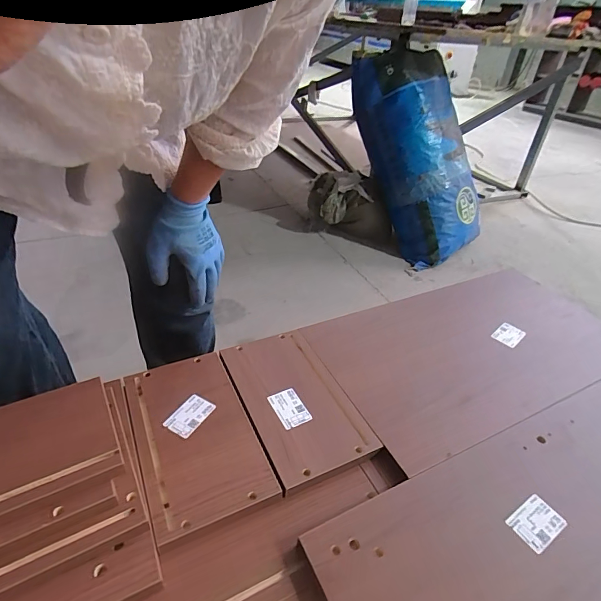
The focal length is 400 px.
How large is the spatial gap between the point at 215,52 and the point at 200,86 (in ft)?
0.099

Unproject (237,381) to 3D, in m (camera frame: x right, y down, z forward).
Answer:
(-0.092, 0.119, 0.587)

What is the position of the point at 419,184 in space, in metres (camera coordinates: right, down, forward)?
(0.471, -0.460, 1.590)

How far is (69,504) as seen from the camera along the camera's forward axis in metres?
0.399

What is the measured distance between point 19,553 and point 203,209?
1.480 ft

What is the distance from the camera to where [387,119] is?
157.9 cm

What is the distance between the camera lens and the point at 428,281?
1.548m

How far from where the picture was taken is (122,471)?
42.2cm

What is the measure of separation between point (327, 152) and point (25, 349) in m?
2.088

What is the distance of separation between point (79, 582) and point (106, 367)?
91.3cm

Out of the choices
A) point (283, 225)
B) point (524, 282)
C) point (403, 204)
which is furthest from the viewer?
point (283, 225)

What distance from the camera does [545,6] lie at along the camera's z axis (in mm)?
1627

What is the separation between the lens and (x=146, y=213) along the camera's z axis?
0.605 m

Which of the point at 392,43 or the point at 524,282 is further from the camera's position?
the point at 392,43

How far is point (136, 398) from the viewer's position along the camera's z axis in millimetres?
553

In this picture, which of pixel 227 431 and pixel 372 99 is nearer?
pixel 227 431

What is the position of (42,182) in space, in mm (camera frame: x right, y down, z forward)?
(-308, -140, 480)

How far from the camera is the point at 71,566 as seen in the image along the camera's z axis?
0.381 m

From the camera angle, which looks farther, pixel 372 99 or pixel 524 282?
pixel 372 99

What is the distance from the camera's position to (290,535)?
17.45 inches

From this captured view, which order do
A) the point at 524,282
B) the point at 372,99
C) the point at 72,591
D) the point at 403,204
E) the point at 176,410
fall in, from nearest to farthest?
the point at 72,591, the point at 176,410, the point at 524,282, the point at 372,99, the point at 403,204

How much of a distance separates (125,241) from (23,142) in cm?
38.9

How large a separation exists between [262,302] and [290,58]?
106.0cm
